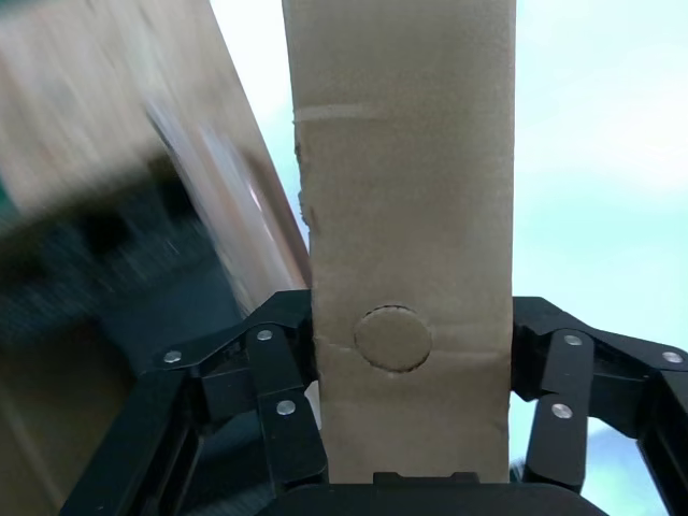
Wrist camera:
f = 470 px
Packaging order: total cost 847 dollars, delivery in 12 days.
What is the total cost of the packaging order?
The total cost of the packaging order is 847 dollars.
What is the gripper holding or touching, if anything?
A piece of brown cardboard
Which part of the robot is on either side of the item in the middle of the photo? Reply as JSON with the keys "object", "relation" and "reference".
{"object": "black gripper fingers", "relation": "on either side of", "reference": "brown cardboard piece"}
please estimate depth for the spot seen at (x=406, y=214)
~0.115 m
Along the viewing direction, how far away is point (x=445, y=350)?
~0.121 m
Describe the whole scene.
A black gripper with jointed fingers has a long brown cardboard item between its jaws, with a round perforated circle on its face. The right side of the background is a bright, pale bluish-white surface. The left side is blurry, with a light wood-toned surface and dark areas below it.
